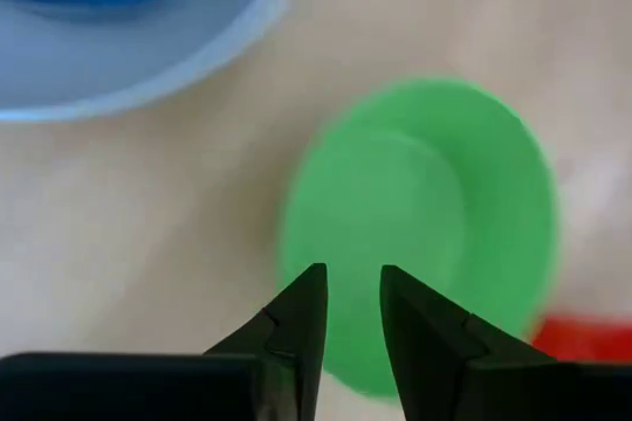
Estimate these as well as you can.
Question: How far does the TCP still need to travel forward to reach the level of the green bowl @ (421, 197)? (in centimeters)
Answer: Approximately 6.6 cm.

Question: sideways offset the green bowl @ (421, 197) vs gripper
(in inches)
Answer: Just about 1.4 in to the right.

